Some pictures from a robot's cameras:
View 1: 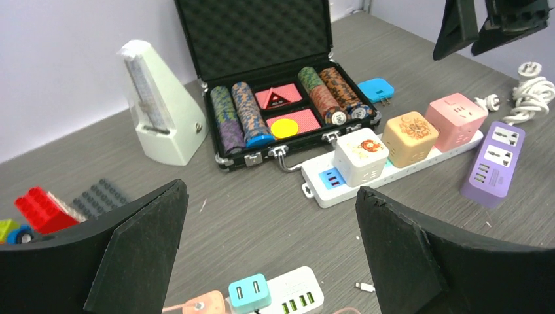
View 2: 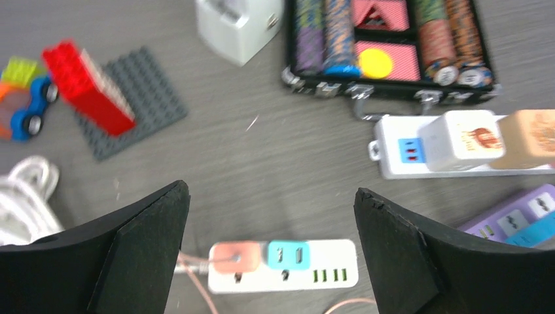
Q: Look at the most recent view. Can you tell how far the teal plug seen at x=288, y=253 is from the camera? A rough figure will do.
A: Somewhere near 261 millimetres.
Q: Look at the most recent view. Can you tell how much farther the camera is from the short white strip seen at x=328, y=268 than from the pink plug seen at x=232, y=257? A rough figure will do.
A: by 44 millimetres
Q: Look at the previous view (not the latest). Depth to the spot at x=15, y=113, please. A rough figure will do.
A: I'd estimate 530 millimetres.
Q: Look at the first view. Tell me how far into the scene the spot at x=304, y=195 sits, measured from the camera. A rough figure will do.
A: Its depth is about 451 millimetres.
